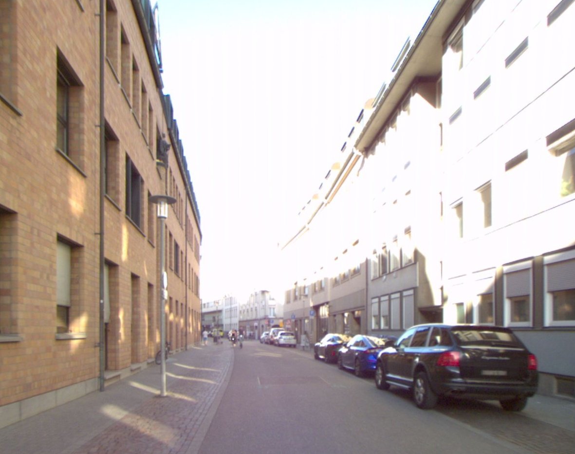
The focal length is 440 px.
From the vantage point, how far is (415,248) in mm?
18578

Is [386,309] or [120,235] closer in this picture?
[120,235]

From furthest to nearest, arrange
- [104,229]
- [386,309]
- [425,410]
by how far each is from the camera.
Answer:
1. [386,309]
2. [104,229]
3. [425,410]

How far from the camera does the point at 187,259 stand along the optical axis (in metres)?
33.3

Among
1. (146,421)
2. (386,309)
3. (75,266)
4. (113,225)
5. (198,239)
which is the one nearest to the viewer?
(146,421)

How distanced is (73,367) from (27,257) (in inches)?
113

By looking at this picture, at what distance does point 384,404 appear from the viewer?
30.2 feet

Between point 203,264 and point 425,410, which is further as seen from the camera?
point 203,264

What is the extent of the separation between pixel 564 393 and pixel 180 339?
23.4 m

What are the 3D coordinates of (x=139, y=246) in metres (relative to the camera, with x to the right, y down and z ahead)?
(-5.38, 0.73, 15.83)

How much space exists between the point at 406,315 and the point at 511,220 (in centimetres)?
791

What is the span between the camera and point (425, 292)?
17778 millimetres

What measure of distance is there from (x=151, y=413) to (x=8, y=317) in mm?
3183

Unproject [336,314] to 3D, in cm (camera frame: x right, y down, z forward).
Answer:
(366, 686, 3442)

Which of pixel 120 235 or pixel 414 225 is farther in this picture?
pixel 414 225

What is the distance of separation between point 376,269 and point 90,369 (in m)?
17.3

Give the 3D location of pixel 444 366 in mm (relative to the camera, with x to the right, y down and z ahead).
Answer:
(2770, 2478, 7762)

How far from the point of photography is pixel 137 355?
599 inches

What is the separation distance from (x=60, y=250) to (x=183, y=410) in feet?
14.6

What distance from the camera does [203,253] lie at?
51.4 m

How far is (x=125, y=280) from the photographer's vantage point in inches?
539

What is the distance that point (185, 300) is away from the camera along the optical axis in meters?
32.1

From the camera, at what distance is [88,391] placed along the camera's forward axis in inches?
381
